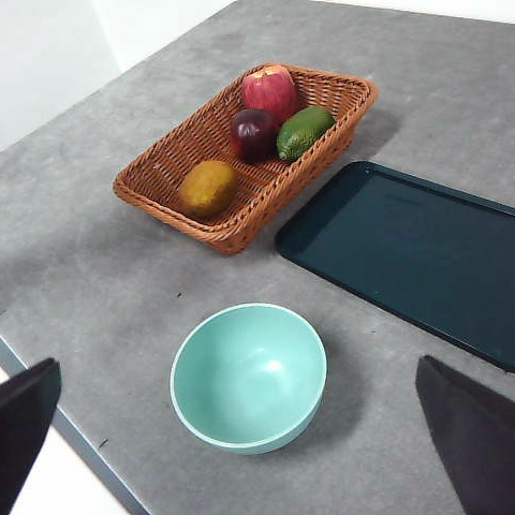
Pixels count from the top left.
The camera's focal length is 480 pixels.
1. How far forward of the tool tip is the bowl at column 249, row 370, along the tool axis (centimeters)? Leave out the unit.
25
2. Relative to the gripper, how far over to the left or right is the bowl at column 249, row 370 (centimeters)? Leave out the unit. Positive means right.
1
